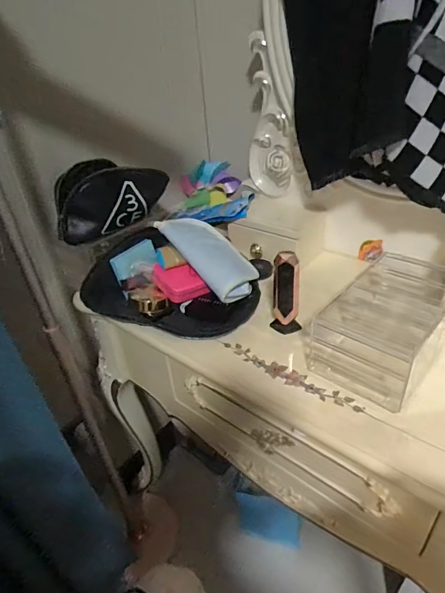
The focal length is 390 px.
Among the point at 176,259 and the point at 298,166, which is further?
the point at 298,166

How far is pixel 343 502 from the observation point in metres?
0.577

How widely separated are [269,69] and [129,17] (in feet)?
1.021

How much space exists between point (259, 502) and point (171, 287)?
70.6 centimetres

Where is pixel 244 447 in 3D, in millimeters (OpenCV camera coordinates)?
(40, 276, 717)

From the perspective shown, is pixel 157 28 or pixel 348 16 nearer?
pixel 348 16

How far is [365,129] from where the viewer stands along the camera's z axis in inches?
24.86

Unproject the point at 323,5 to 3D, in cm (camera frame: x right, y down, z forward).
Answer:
(15.8, -45.6, 61.3)

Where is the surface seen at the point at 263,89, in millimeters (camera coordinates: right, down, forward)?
(83, -420, 795)

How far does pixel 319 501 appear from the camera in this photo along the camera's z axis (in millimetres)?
624

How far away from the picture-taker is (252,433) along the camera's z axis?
0.668m

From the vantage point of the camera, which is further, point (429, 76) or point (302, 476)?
point (302, 476)

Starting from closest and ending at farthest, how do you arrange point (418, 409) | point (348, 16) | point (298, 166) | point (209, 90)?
point (418, 409) < point (348, 16) < point (298, 166) < point (209, 90)

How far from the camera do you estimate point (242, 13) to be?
952 millimetres

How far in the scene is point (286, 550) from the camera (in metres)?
1.034

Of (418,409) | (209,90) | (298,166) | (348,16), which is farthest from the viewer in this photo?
(209,90)

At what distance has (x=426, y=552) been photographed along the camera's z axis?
0.531 metres

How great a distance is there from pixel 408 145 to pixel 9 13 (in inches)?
24.67

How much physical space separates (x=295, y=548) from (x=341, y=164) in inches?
37.66

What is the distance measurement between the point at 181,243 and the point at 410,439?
0.471m

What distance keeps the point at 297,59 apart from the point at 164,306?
1.629 feet

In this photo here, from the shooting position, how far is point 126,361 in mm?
916

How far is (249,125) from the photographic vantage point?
108.7cm
